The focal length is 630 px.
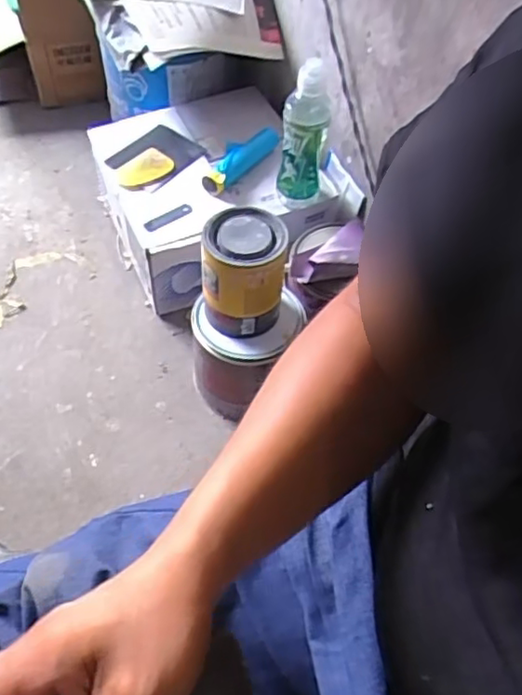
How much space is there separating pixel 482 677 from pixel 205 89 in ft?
3.594

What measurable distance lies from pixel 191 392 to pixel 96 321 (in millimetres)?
218

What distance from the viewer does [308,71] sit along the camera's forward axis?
839mm

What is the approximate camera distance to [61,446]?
0.940 metres

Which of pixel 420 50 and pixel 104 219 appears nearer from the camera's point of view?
pixel 420 50

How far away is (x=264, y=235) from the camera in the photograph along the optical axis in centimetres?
78.5

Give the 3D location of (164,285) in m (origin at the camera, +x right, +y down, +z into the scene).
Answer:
(-0.160, -0.103, 1.029)

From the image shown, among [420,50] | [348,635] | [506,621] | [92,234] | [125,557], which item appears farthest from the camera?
[92,234]

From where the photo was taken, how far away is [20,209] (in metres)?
1.235

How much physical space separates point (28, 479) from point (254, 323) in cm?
40.6

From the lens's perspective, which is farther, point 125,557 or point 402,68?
point 402,68

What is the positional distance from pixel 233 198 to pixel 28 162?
559 mm

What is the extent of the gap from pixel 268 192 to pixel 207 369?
1.066 feet

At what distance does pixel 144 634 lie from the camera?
262 millimetres

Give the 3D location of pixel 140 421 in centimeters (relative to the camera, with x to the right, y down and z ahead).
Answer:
(-18.9, 11.5, 97.4)

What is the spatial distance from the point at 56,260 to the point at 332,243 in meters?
0.538

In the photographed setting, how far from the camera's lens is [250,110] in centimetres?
121.2

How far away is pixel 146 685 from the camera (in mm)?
250

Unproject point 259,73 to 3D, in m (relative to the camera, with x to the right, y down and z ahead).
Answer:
(-0.004, -0.502, 1.155)

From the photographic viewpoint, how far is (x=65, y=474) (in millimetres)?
913

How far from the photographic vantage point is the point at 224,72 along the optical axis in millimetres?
1118

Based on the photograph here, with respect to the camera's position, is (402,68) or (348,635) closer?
(348,635)

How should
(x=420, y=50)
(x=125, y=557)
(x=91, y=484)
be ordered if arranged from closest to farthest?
(x=125, y=557)
(x=420, y=50)
(x=91, y=484)
